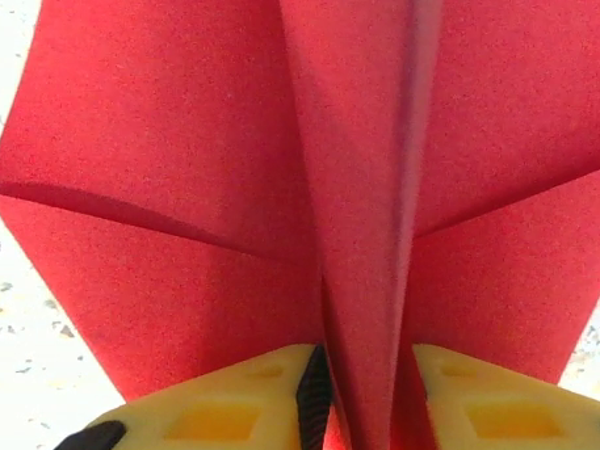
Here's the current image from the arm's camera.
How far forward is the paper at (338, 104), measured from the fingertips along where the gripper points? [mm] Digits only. 5
